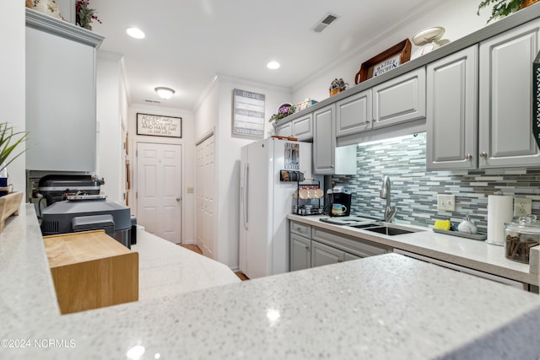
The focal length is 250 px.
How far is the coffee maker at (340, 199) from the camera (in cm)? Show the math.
Endpoints: (338, 185), (338, 216)
Real size ≈ 32.5 cm
Size in pixels = 216 - 185 = 31 px
Depth = focal length * real size / size in pixels = 250 * 32.5 / 31 = 262.1 cm
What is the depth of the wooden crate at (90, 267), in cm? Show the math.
Endpoints: (50, 270), (138, 270)
Real size ≈ 17.9 cm
Size in pixels = 138 - 50 = 88 px
Depth = focal length * real size / size in pixels = 250 * 17.9 / 88 = 50.9 cm
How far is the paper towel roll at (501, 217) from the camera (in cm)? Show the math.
Endpoints: (500, 195), (499, 245)
Real size ≈ 29.0 cm
Size in pixels = sqrt((500 - 499)^2 + (245 - 195)^2) = 50 px
Depth = focal length * real size / size in pixels = 250 * 29.0 / 50 = 145.0 cm
